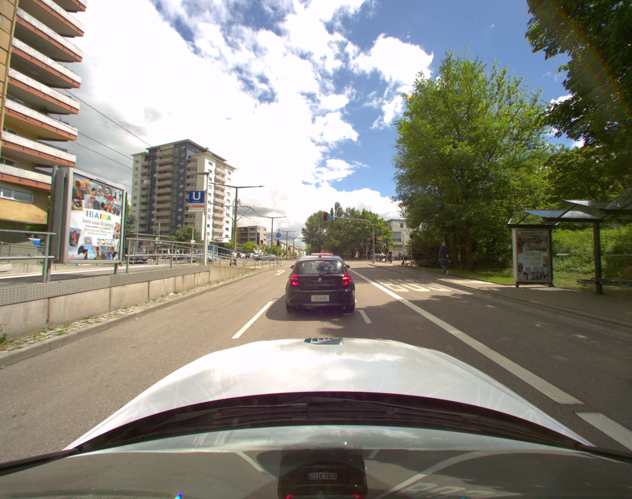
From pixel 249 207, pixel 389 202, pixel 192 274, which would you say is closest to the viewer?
pixel 192 274

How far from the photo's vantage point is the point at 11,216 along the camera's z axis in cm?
2042

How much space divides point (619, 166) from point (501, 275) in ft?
21.3

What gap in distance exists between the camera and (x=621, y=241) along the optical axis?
1115 cm

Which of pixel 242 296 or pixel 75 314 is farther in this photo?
pixel 242 296

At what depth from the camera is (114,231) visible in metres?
5.64

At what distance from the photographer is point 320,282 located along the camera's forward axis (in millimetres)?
5353

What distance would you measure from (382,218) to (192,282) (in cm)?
5358

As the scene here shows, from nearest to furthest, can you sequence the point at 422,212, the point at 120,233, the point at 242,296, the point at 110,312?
the point at 110,312 < the point at 120,233 < the point at 242,296 < the point at 422,212

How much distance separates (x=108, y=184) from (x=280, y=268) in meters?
17.0

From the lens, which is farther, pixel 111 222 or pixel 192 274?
pixel 192 274

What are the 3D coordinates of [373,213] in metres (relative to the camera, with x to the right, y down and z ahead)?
(13.81, -8.92, 61.78)

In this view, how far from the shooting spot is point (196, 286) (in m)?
9.25

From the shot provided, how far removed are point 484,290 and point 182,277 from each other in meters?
10.5

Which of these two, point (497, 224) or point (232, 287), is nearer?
point (232, 287)

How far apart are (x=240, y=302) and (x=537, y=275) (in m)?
10.8

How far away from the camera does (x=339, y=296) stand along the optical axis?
5.32 m

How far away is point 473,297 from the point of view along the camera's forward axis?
756cm

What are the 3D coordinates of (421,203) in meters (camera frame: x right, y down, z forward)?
(5.95, -2.62, 13.92)

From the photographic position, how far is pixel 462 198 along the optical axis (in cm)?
1578

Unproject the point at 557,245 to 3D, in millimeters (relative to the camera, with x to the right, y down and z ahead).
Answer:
(14207, -150, 14135)

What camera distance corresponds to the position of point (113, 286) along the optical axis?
5499 millimetres

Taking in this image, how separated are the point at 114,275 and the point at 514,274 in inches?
505
